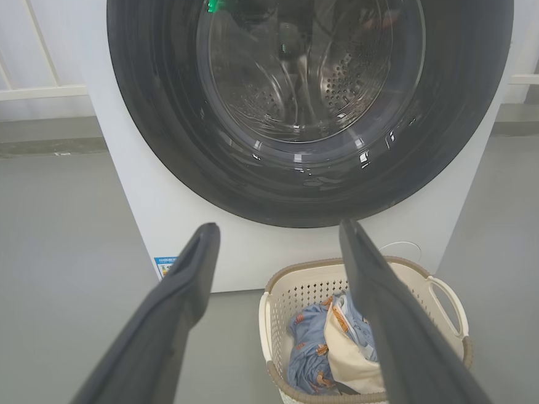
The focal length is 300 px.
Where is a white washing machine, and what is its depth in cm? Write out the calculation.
Position in the image: (298, 79)
Edges: (101, 126), (491, 126)
Apparent span = 491 - 101 = 390 px
Real span ~ 58.5 cm
Depth = focal length * real span / apparent span = 300 * 58.5 / 390 = 45.0 cm
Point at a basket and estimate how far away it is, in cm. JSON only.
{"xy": [303, 285], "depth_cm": 55.9}
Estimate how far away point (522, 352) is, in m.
0.546
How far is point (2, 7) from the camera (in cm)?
103.9
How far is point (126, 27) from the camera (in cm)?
33.2
